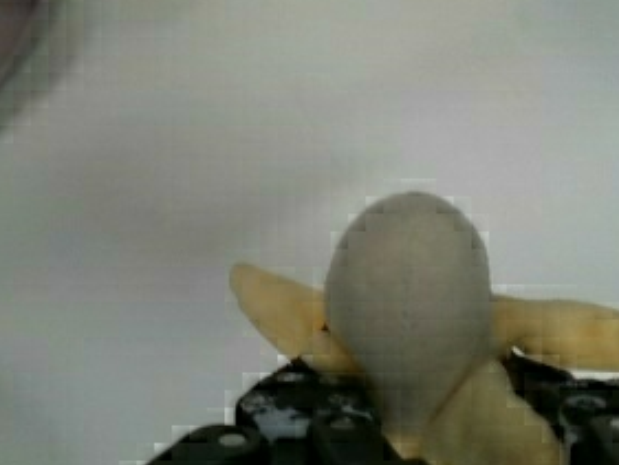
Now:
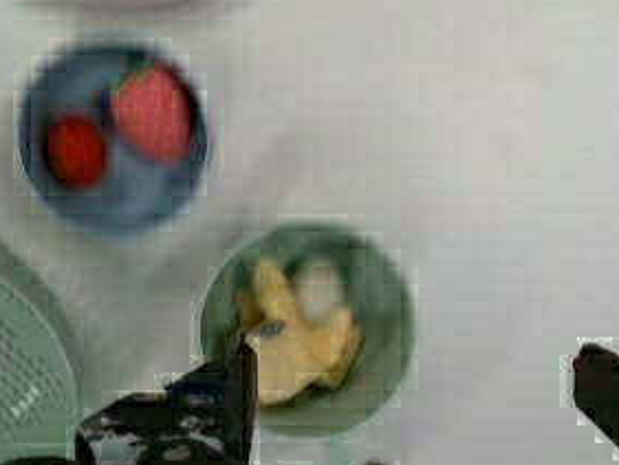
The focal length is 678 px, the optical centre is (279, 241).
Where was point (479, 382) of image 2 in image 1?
out of view
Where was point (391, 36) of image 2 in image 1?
out of view
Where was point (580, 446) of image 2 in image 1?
out of view
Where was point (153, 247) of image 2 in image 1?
out of view
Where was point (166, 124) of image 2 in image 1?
out of view
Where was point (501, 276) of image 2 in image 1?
out of view
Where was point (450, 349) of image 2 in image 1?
out of view
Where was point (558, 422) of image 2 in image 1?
out of view
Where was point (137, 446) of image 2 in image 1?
on the gripper
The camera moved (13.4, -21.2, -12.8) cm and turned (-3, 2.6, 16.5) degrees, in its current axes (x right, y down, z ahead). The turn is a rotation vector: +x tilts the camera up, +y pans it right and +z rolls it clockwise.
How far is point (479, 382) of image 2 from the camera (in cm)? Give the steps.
In image 1: out of view, so can't triangulate
Depth ~ 43.4 cm
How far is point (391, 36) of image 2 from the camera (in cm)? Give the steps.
In image 1: out of view, so can't triangulate
Depth ~ 44.2 cm
